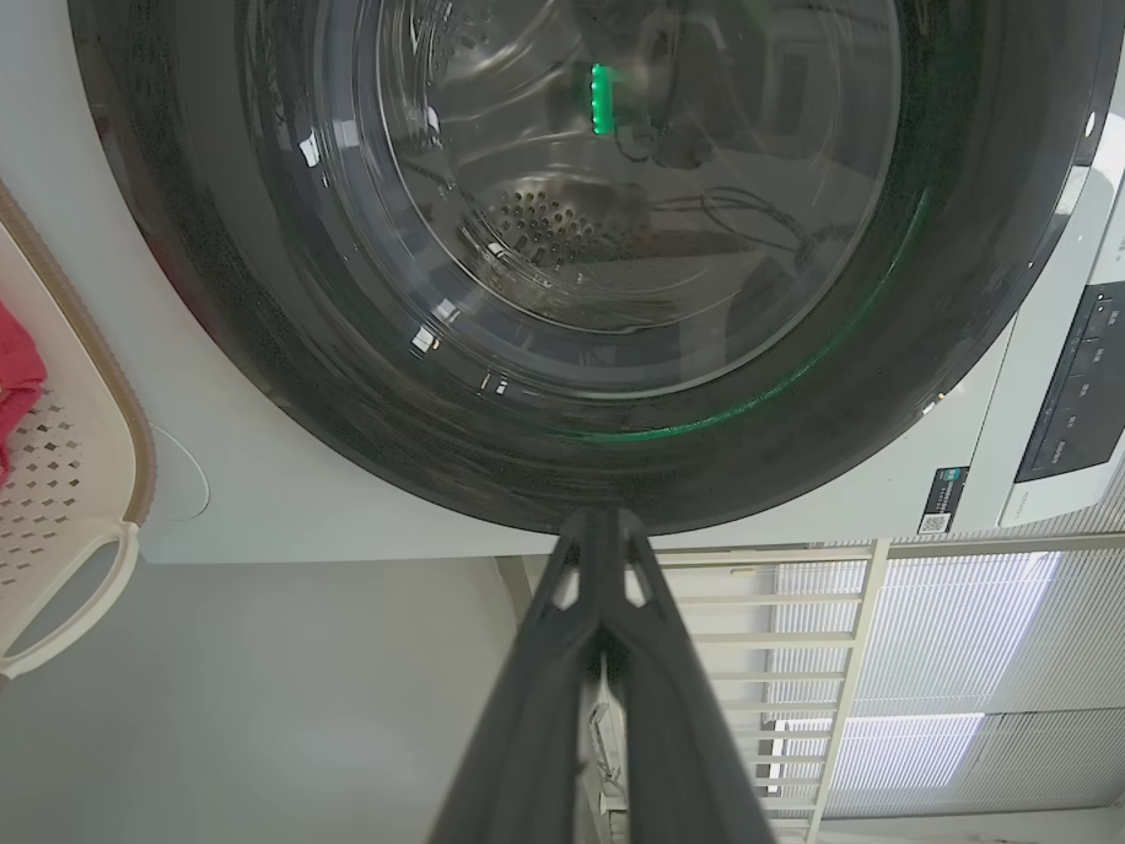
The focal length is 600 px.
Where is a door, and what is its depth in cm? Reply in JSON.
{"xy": [596, 399], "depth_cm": 37.8}
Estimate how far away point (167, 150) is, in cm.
27.8
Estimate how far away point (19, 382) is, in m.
0.313
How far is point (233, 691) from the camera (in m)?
0.634
